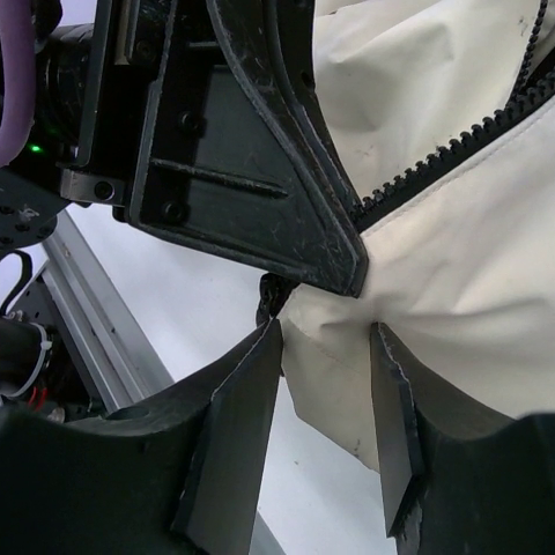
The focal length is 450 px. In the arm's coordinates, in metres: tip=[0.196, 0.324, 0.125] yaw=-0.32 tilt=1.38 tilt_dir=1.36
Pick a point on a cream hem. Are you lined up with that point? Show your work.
Cream hem: pixel (332, 370)
Where the gripper would land, going straight down: (324, 334)
Error right in the image ≈ -0.003 m
Error up in the image ≈ -0.009 m
Image right, in the arm's axes = (cos(yaw), sin(yaw)) = (cos(-0.32), sin(-0.32)) = (0.949, -0.315)
Image up, in the arm's axes = (-sin(yaw), cos(yaw)) = (0.315, 0.949)
Move = error right * image right + error up * image up = -0.003 * (0.949, -0.315) + (-0.009) * (0.315, 0.949) = (-0.006, -0.008) m
Target = tip + move = (0.196, 0.324) + (-0.006, -0.008) = (0.190, 0.316) m
Length of the move = sqrt((-0.006)^2 + (-0.008)^2) = 0.010 m
Lined up (within 0.02 m)? 0.010 < 0.02, so yes
